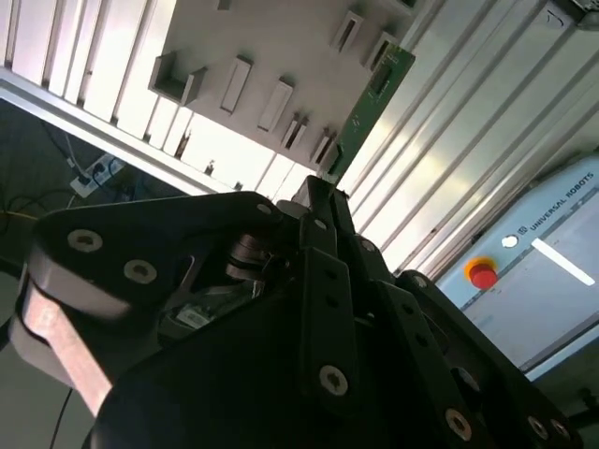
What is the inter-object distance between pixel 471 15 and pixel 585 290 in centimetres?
35.9

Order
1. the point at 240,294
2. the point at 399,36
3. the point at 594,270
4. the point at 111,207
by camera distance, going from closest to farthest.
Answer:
the point at 111,207 → the point at 240,294 → the point at 399,36 → the point at 594,270

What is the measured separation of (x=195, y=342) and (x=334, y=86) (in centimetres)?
35.2

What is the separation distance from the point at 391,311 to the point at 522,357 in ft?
1.805

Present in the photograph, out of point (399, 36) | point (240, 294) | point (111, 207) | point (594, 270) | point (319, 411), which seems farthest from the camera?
point (594, 270)

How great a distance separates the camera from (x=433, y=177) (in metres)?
0.426

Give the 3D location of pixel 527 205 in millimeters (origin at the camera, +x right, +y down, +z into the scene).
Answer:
(249, -18, 400)

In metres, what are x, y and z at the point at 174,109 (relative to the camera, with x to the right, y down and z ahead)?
(-0.137, -0.124, 0.409)

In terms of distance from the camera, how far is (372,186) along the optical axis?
439mm

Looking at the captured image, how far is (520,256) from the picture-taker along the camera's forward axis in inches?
17.08

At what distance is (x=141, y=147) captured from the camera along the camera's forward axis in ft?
1.424

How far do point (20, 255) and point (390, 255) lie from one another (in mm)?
1757

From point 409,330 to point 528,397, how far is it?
34 mm

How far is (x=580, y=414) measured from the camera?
193.3cm

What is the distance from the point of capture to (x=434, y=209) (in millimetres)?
447

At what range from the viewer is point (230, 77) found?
36.9cm

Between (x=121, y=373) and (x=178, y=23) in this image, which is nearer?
(x=121, y=373)

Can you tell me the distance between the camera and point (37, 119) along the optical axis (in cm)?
129.3

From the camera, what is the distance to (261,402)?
2.49 inches

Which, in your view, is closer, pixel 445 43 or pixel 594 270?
pixel 445 43

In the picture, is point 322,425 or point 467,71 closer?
point 322,425

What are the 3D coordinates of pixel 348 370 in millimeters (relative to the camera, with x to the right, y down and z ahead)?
(9, 28, 69)

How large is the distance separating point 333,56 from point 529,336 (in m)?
0.447
